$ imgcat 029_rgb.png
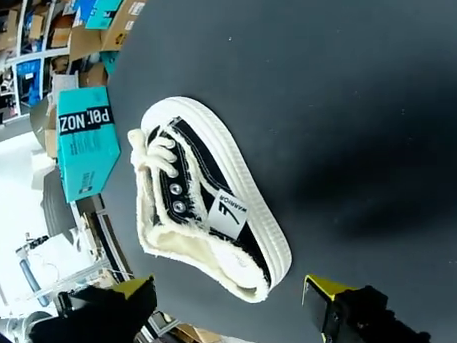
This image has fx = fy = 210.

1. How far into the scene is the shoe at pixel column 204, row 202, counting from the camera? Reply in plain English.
The z-distance from the camera to the shoe at pixel column 204, row 202 is 7.3 inches.
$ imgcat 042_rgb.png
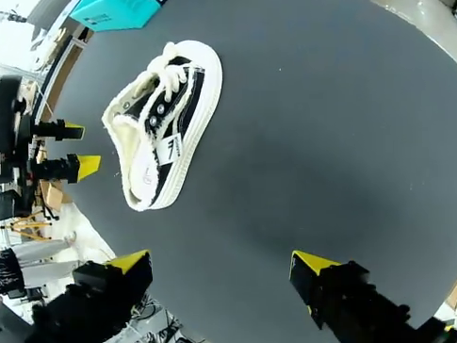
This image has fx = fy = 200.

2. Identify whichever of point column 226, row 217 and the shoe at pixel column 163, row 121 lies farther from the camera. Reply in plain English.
Between point column 226, row 217 and the shoe at pixel column 163, row 121, the greater distance from the camera belongs to point column 226, row 217.
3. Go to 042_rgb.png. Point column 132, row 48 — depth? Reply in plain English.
From the lens, point column 132, row 48 is about 14.4 inches away.
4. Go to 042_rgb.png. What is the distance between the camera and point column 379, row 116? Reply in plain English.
The range from the camera to point column 379, row 116 is 7.8 inches.
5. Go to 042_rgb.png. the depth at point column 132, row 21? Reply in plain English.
The camera sees point column 132, row 21 at a depth of 13.3 inches.
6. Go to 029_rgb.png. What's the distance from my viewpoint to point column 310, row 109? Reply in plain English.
The distance from the camera to point column 310, row 109 is 6.5 inches.
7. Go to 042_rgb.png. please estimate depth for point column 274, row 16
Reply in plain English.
From where the picture was taken, point column 274, row 16 is about 10.2 inches away.
